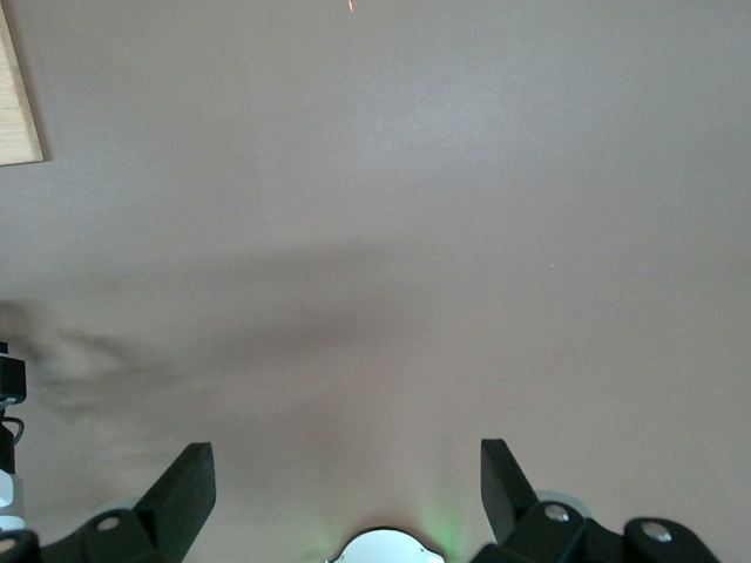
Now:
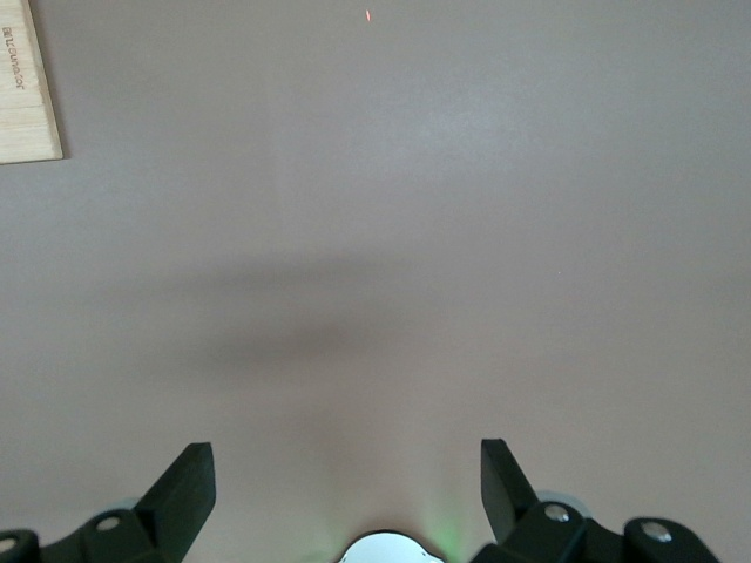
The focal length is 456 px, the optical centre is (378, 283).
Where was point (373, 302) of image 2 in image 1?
[365, 299]
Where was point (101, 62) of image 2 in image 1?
[78, 61]
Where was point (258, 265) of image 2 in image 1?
[247, 265]
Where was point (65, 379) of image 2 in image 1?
[56, 384]
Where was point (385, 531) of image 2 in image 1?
[383, 528]
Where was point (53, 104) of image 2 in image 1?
[31, 106]
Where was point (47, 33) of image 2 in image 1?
[21, 32]
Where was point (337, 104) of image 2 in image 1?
[321, 99]
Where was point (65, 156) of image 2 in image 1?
[45, 158]
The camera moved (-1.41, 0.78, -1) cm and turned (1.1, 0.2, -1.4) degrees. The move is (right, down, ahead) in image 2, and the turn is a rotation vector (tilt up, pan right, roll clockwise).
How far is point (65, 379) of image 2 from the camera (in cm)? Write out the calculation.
In image 1: (56, 384)
Lens distortion: small
Without the rotation = (56, 384) rotated by (-1.1, -0.2, 1.4) degrees = (50, 385)
Parallax in x = 50 - 65 = -15 px
Pixels from centre = 50 - 378 = -328 px
Depth = (focal length * move right - pixels from centre * move ahead) / parallax = (456 * (-1.41) - (-328) * (-1)) / (-15) = (-642.96 - 328) / (-15) = -970.96 / (-15) = 64.7 cm
